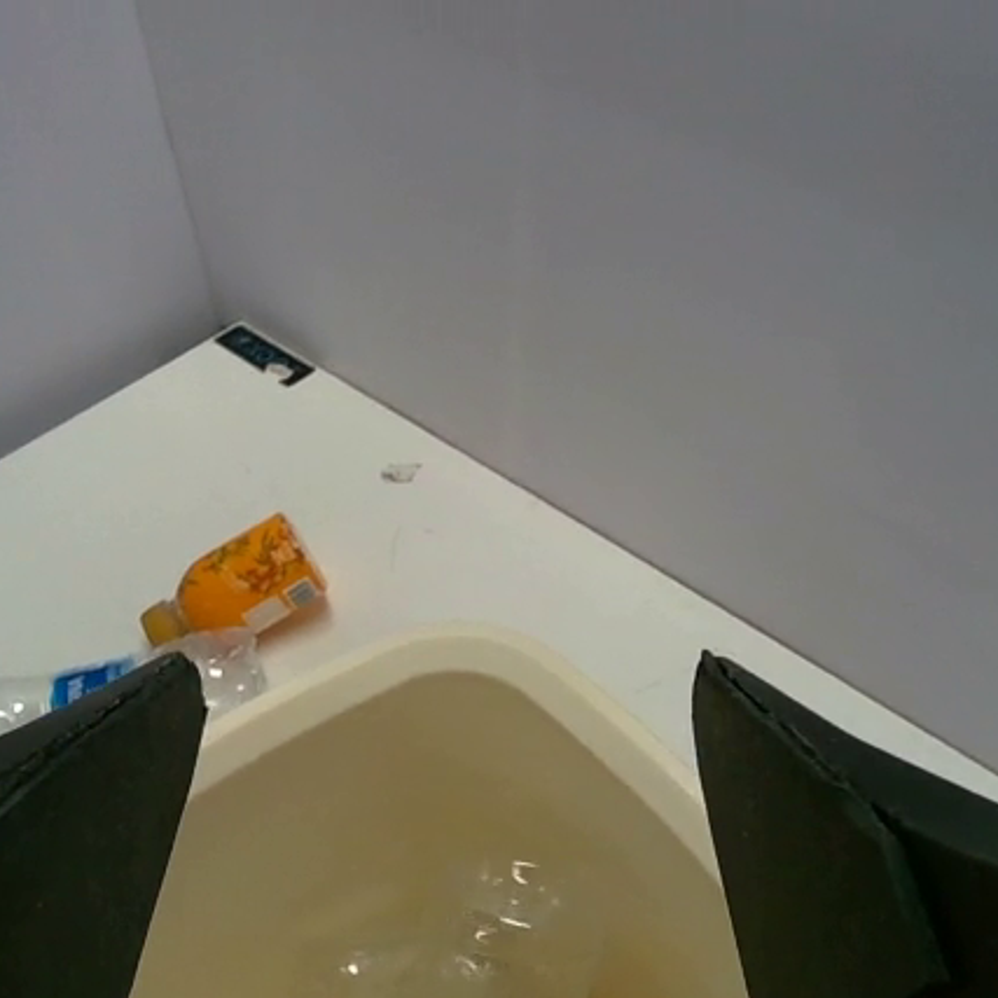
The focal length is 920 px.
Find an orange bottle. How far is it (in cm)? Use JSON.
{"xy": [253, 583], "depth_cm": 59.1}
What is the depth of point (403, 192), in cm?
62.7
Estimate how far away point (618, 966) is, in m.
0.328
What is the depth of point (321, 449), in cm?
75.9
